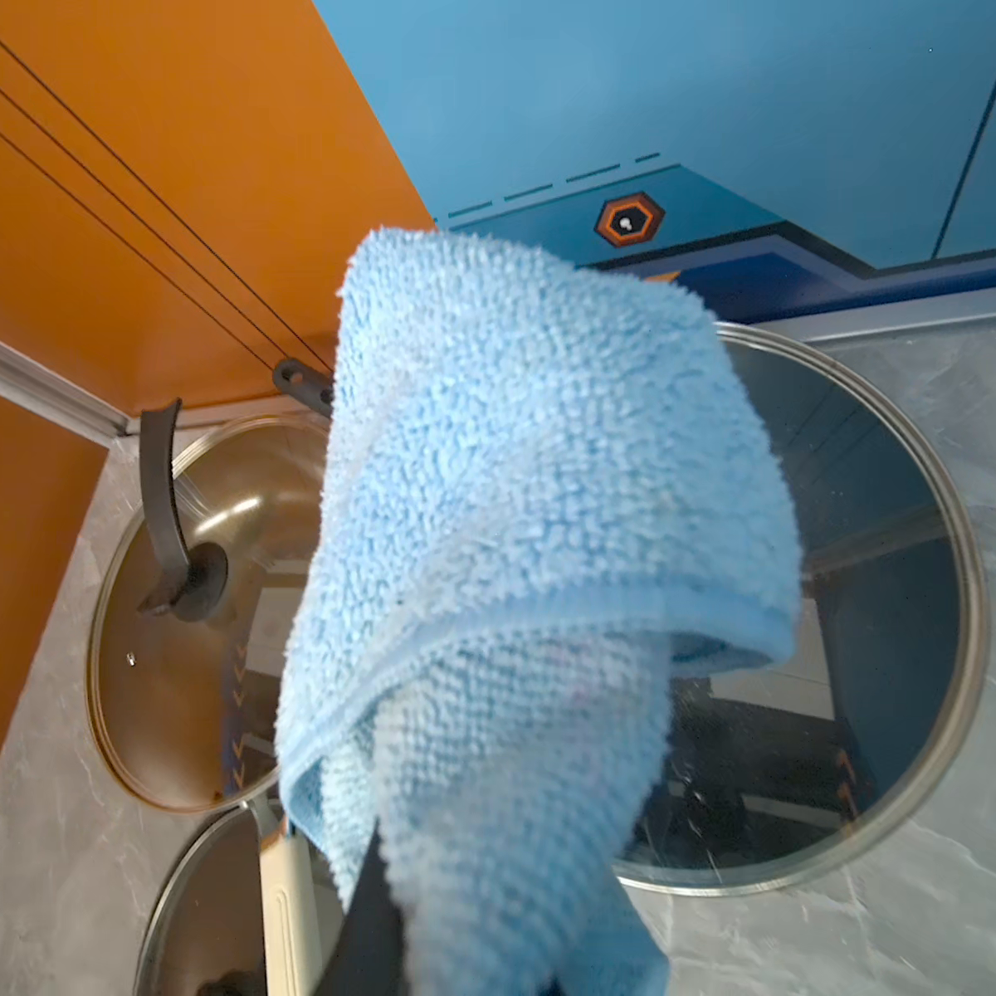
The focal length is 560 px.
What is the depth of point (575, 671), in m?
0.067
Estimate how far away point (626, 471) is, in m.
0.071
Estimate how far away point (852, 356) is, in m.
0.403
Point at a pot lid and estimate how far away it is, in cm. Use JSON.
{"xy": [181, 679], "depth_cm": 50.9}
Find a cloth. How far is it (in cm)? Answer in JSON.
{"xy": [557, 551], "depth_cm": 6.9}
